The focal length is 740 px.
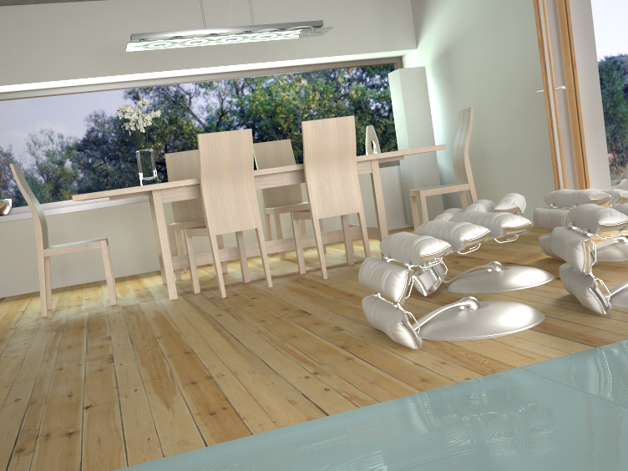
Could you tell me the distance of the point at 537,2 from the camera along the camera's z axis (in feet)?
15.2

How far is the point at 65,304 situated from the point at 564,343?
3955mm

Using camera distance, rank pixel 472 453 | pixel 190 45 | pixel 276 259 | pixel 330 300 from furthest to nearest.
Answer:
1. pixel 276 259
2. pixel 190 45
3. pixel 330 300
4. pixel 472 453

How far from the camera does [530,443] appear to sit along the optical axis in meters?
1.69

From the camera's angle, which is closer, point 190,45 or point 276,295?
point 276,295

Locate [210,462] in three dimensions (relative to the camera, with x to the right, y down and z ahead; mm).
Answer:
(-263, 576, 1897)

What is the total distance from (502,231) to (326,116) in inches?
205

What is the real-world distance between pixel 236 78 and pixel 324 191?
119 inches

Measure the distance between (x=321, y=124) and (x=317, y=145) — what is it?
0.14 meters

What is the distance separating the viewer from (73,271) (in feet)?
21.8

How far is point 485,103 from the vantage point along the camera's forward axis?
21.0ft

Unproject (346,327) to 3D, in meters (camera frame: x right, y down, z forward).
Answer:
(0.14, 0.40, 3.23)

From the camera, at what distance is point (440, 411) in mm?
2005

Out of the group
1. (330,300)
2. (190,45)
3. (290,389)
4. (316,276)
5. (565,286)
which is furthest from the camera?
(190,45)

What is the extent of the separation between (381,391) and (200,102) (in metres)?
5.53

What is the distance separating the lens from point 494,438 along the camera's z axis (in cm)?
176

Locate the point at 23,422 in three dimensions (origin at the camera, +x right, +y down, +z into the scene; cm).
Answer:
(-97, 62, 253)

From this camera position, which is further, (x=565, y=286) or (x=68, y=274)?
(x=68, y=274)

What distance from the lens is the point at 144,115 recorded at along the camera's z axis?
5.33 metres

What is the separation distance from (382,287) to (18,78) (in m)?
4.89

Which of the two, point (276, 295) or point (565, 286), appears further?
point (276, 295)

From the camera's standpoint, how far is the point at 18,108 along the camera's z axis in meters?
6.86

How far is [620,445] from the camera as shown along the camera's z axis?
161cm
